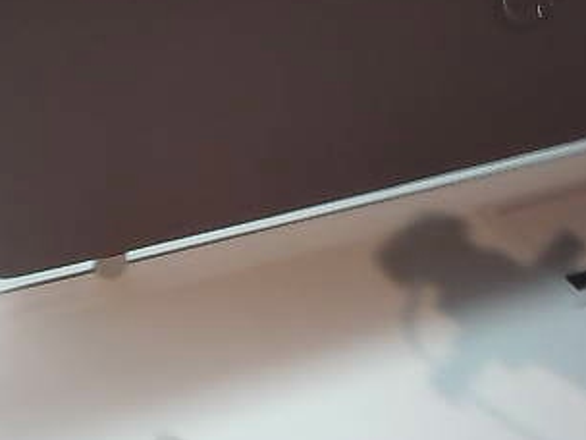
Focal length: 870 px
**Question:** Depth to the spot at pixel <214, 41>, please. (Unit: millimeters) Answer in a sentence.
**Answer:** The spot at pixel <214, 41> lies at roughly 508 mm from the camera.

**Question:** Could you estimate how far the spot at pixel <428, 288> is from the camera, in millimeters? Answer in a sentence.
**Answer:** From where the picture was taken, the spot at pixel <428, 288> is about 646 mm away.

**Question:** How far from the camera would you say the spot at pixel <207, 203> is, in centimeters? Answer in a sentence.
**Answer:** From the lens, the spot at pixel <207, 203> is about 59.4 cm away.

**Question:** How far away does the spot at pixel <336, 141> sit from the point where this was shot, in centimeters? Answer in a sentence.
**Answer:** In this image, the depth of the spot at pixel <336, 141> is roughly 61.7 cm.

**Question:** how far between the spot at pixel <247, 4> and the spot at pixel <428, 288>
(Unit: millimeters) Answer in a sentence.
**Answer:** distance from the spot at pixel <247, 4> to the spot at pixel <428, 288> is roughly 257 mm

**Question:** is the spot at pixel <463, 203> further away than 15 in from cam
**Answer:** yes

